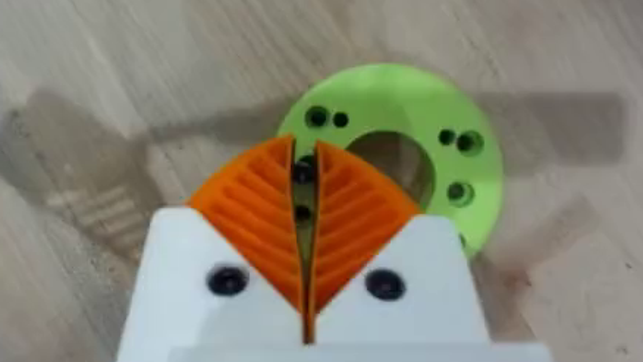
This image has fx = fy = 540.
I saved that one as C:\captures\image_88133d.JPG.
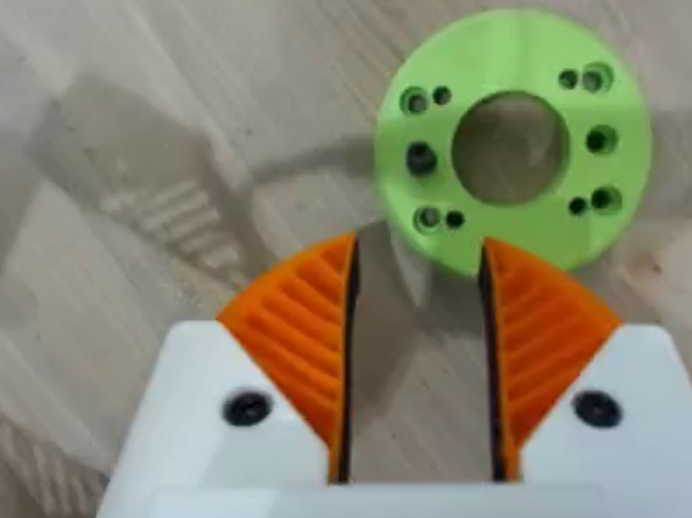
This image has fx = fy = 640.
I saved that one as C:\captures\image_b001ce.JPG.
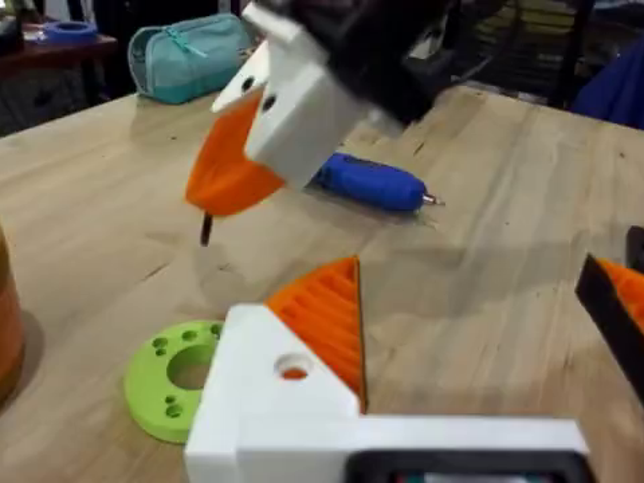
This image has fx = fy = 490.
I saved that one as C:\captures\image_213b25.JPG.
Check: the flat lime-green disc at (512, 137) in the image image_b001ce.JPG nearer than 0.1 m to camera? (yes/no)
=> no
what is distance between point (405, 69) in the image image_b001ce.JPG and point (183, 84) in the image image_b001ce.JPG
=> 0.082 m
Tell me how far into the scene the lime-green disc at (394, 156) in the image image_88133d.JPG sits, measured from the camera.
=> 0.227 m
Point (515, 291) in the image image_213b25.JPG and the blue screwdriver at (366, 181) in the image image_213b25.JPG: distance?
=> 0.189 m
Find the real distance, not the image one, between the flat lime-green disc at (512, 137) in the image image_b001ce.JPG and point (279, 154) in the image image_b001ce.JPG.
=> 0.082 m
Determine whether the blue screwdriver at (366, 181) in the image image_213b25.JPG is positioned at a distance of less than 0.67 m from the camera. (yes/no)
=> yes
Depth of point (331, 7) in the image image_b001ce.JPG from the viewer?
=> 0.219 m
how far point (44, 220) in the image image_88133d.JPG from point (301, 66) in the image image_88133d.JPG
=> 0.126 m
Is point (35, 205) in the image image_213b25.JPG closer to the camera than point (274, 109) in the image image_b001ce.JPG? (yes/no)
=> no
